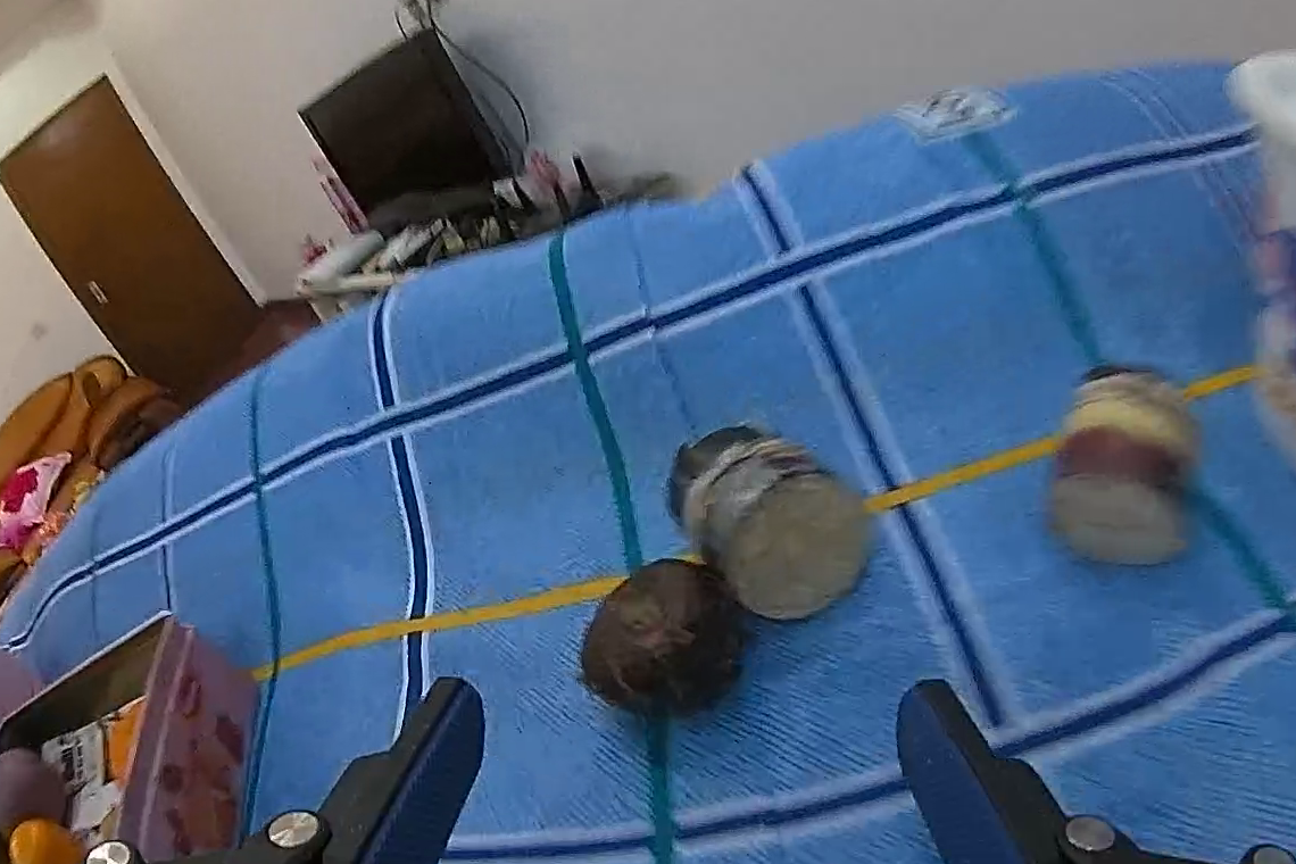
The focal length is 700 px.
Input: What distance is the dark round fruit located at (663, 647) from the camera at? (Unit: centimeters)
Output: 15.1 centimeters.
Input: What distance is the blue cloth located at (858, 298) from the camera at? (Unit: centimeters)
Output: 20.0 centimeters.
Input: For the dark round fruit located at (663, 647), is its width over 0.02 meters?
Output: Yep.
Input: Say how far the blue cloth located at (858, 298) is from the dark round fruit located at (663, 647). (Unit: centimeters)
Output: 12.0 centimeters.
